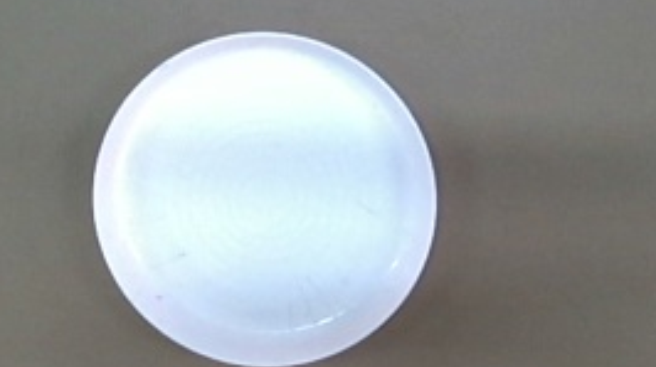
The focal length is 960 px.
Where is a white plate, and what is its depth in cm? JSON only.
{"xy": [262, 171], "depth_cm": 52.6}
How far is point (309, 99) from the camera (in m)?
0.514
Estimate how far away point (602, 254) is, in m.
0.537
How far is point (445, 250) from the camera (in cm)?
53.8
